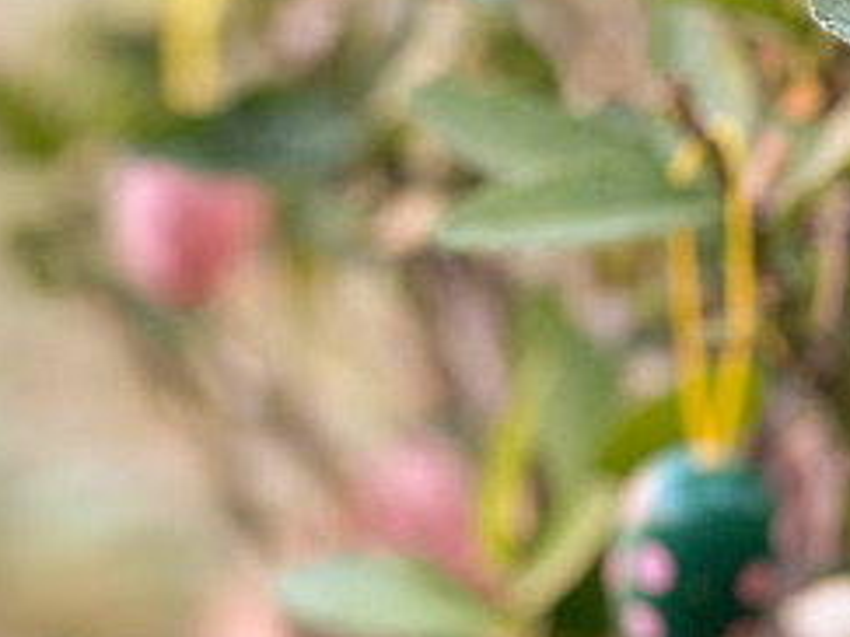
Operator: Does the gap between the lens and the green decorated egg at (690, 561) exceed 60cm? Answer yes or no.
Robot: yes
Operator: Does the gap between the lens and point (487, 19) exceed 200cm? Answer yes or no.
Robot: no
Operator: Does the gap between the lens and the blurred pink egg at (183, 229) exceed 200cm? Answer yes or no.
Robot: no
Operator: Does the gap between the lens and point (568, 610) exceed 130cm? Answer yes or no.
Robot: no
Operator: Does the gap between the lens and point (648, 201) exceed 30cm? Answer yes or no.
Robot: yes
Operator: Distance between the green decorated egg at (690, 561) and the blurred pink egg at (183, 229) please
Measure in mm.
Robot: about 283mm
